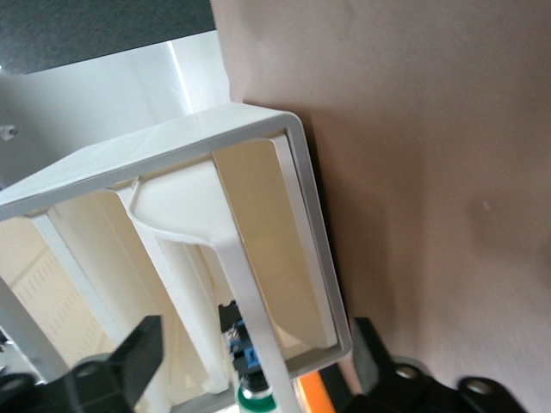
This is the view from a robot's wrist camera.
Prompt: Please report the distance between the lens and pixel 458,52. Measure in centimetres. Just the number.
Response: 11.3

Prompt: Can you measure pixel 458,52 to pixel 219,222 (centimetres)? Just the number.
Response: 13.1

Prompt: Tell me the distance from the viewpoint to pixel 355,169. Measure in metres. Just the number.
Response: 0.226

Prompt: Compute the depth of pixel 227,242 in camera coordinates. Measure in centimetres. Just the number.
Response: 16.6

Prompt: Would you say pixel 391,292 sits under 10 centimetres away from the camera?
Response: No

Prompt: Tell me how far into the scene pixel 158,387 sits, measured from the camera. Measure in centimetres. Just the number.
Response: 35.9

